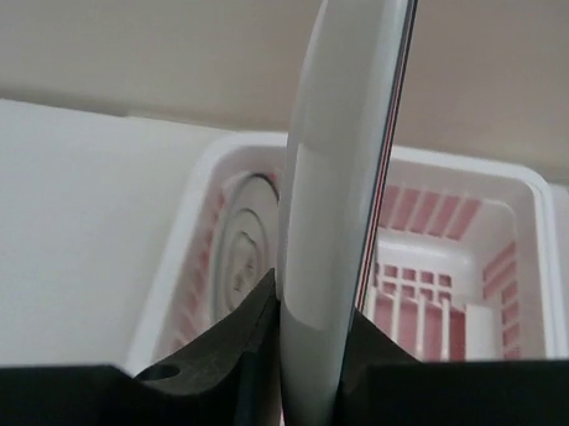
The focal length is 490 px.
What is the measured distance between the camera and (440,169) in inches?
16.99

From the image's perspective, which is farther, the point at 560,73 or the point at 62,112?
the point at 62,112

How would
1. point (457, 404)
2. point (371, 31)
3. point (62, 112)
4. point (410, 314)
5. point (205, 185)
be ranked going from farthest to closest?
1. point (62, 112)
2. point (410, 314)
3. point (205, 185)
4. point (371, 31)
5. point (457, 404)

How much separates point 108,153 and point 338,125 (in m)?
0.576

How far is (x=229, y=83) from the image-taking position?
577mm

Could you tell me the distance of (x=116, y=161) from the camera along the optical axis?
614 millimetres

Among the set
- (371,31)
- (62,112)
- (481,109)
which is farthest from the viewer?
(62,112)

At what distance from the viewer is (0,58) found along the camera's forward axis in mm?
611

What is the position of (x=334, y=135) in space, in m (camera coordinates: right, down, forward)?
(0.010, -0.015, 0.094)

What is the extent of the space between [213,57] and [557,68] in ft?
1.184

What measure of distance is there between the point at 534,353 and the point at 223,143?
31.0 centimetres

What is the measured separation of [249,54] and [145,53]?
0.122 m

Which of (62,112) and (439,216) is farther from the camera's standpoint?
(62,112)

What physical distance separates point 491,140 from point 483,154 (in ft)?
0.103

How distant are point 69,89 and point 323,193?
2.067 feet

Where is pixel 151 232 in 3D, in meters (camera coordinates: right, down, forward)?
(-0.149, 0.022, 0.561)

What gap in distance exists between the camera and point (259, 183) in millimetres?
441

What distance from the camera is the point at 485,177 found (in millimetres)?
428

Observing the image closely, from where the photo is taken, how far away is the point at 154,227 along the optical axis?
22.20 inches

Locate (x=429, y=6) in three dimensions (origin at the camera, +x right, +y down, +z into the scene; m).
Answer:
(0.134, -0.190, 0.440)

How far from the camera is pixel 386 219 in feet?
1.678

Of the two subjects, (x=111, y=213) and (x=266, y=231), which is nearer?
(x=266, y=231)

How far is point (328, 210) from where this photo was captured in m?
0.096
